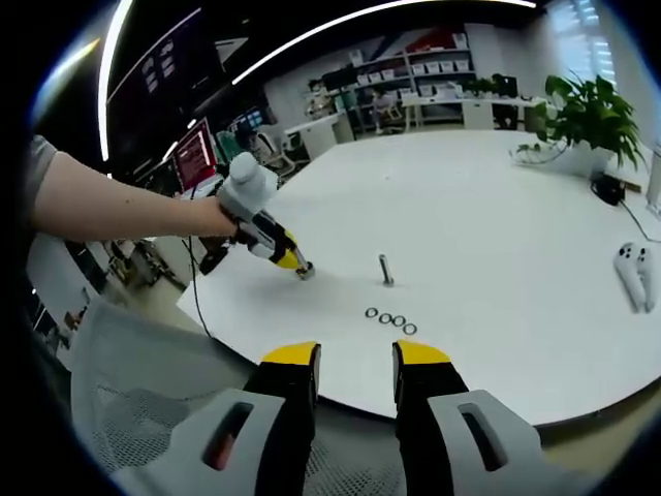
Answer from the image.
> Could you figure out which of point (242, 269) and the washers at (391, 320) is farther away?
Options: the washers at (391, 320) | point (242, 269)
point (242, 269)
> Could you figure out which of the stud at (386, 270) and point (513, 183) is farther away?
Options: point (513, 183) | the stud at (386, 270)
point (513, 183)
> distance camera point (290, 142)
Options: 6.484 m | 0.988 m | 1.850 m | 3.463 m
3.463 m
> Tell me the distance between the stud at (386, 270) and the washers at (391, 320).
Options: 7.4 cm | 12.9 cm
7.4 cm
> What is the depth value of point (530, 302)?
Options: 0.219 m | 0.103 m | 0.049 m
0.219 m
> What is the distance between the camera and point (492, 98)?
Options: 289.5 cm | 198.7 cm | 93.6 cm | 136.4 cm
198.7 cm
